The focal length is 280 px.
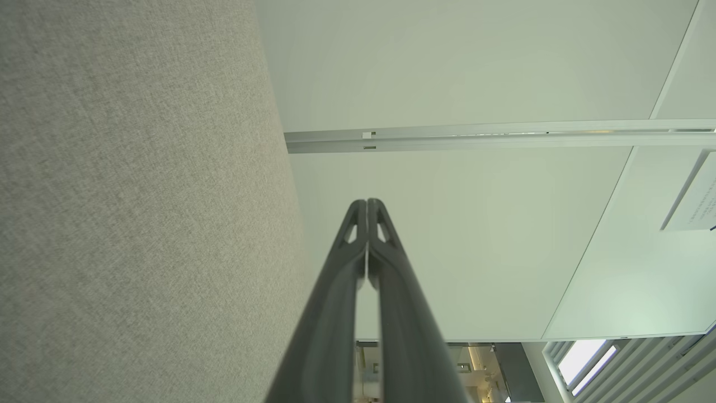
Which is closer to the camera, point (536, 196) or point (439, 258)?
point (536, 196)

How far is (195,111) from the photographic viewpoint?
211 mm

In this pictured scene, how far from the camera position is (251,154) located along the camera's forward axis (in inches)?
11.97

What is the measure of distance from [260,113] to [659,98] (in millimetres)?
926

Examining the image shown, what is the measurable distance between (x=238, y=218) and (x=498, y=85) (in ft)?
2.147

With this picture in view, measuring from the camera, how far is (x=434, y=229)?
879 mm

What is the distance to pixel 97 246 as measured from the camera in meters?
0.137

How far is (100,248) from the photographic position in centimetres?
13.8

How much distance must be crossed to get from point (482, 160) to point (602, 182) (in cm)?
35.9

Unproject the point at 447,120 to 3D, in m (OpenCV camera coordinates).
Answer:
(0.228, -0.180, 0.704)

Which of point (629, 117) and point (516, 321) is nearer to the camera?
point (629, 117)

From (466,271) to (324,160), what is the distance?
2.071 ft

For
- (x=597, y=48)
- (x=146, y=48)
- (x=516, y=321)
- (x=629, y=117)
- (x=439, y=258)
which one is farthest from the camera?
(x=516, y=321)

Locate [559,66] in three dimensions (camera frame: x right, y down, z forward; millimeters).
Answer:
(463, -286, 622)

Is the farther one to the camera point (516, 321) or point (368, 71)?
point (516, 321)

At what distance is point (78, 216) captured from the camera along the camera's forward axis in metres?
0.128

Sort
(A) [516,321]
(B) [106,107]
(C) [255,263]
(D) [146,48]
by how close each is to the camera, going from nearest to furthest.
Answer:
(B) [106,107] → (D) [146,48] → (C) [255,263] → (A) [516,321]

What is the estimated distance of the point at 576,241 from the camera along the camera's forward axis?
87.4cm

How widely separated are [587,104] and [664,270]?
724mm

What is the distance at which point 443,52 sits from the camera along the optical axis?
2.037ft

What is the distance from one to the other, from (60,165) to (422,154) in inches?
28.30

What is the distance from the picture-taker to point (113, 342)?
14.4 cm

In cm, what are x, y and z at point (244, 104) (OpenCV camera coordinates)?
(-12.4, -9.2, 29.1)
